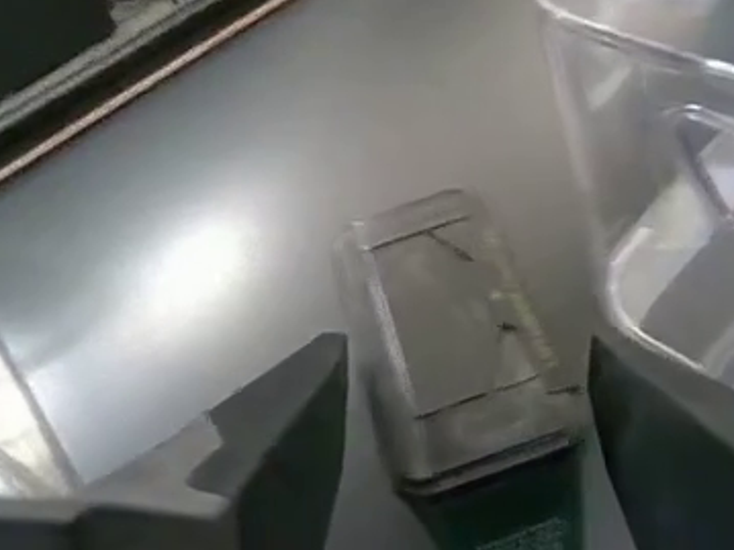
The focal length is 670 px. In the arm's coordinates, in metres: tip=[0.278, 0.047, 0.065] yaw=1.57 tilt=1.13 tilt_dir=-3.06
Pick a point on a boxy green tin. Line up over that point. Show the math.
Boxy green tin: pixel (465, 391)
Spot straight below the gripper: (472, 358)
Gap right in the image ≈ -0.001 m
Gap up in the image ≈ -0.009 m
Image right, in the arm's axes = (cos(yaw), sin(yaw)) = (cos(1.57), sin(1.57)) = (0.001, 1.000)
Image up, in the arm's axes = (-sin(yaw), cos(yaw)) = (-1.000, 0.001)
Move = gap right × image right + gap up × image up = -0.001 × (0.001, 1.000) + (-0.009) × (-1.000, 0.001) = (0.009, -0.001) m
Target = tip + move = (0.278, 0.047) + (0.009, -0.001) = (0.287, 0.046) m
Distance to move = √(0.009² + (-0.001)²) = 0.009 m
Lined up before moving (within 0.02 m)? 0.009 < 0.02, so yes
